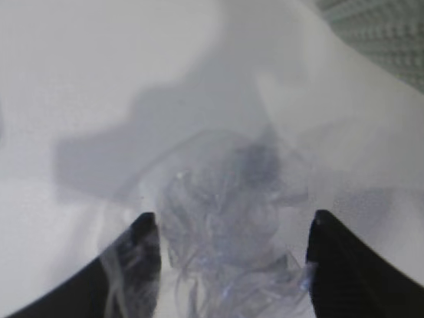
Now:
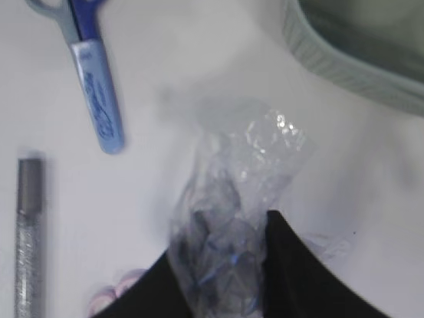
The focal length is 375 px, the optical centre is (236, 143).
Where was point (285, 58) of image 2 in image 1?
[296, 8]
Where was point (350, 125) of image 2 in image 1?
[390, 138]
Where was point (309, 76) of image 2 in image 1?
[333, 46]
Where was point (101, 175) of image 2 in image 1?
out of view
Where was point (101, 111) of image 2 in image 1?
out of view
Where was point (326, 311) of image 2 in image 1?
on the gripper
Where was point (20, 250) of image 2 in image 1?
out of view
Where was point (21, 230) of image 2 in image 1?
out of view
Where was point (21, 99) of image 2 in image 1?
out of view
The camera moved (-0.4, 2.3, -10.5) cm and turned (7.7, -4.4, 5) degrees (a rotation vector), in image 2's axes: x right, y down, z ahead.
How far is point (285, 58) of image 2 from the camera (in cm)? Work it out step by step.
In image 1: (296, 8)
Lens distortion: small
With the camera's turn undone = (296, 8) rotated by (-7.7, 4.4, -5) degrees = (313, 55)
Disparity in x = 313 − 285 = 28 px
Pixels from centre = 313 − 236 = 77 px
Depth = (focal length × move right − pixels from centre × move ahead) ÷ disparity = (375 × (-0.4) − 77 × (-10.5)) ÷ 28 = (-150 − (-808.5)) ÷ 28 = 658.5 ÷ 28 = 23.5 cm
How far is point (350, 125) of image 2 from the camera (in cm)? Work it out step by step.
In image 1: (390, 138)
Lens distortion: small
With the camera's turn undone = (390, 138) rotated by (-7.7, 4.4, -5) degrees = (427, 174)
Disparity in x = 427 − 350 = 77 px
Pixels from centre = 427 − 236 = 191 px
Depth = (focal length × move right − pixels from centre × move ahead) ÷ disparity = (375 × (-0.4) − 191 × (-10.5)) ÷ 77 = (-150 − (-2005.5)) ÷ 77 = 1855.5 ÷ 77 = 24.1 cm
